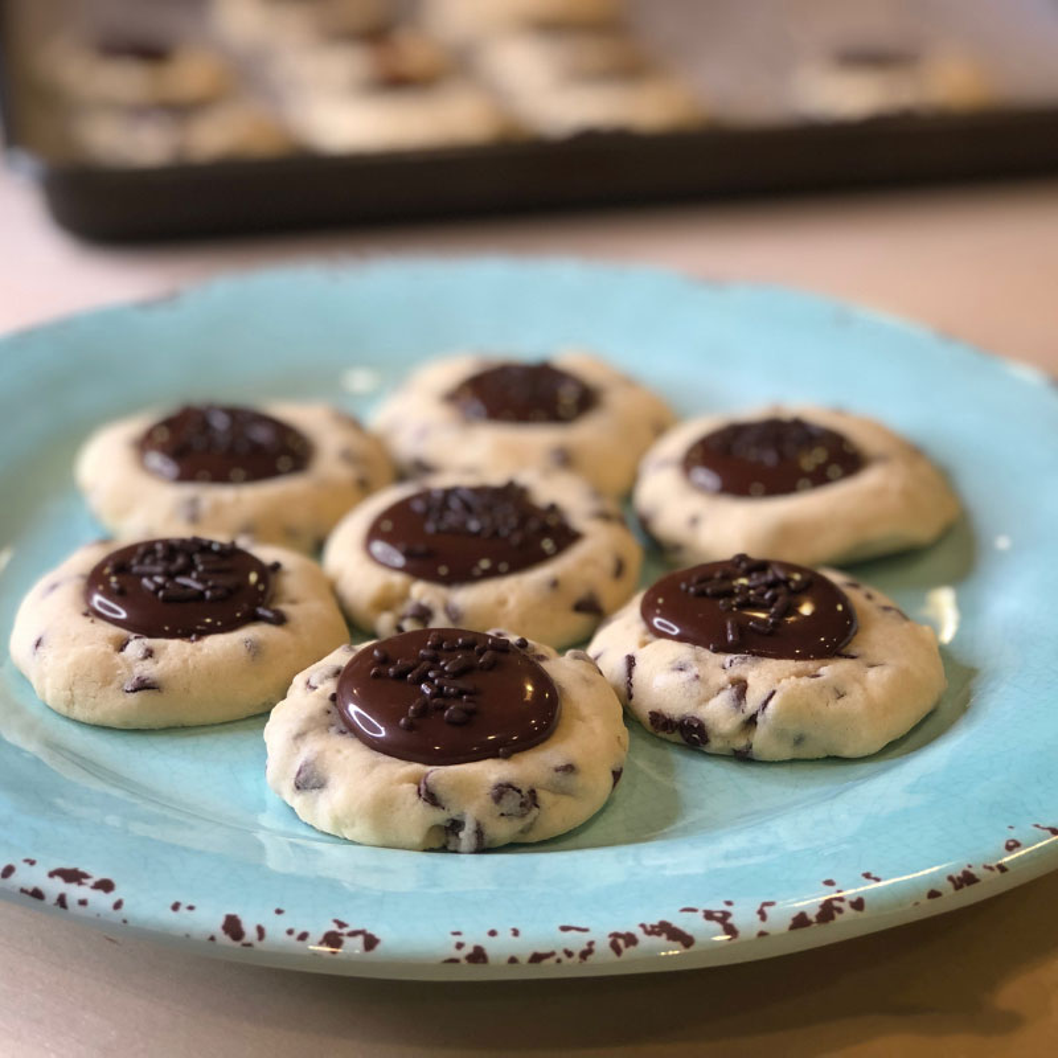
length the cookie at (x=447, y=742) please
Reply in plain English. Answer: At full length, the cookie at (x=447, y=742) measures close to 5.7 cm.
How much does the shiny chocolate center at (x=446, y=697) measure along its longest side? Reply in plain English. Answer: The length of the shiny chocolate center at (x=446, y=697) is about 3.5 cm.
need distance the cookie at (x=447, y=742) to the shiny chocolate center at (x=446, y=697)
Reply in plain English. Answer: The 3D distance between the cookie at (x=447, y=742) and the shiny chocolate center at (x=446, y=697) comes to 0.9 cm.
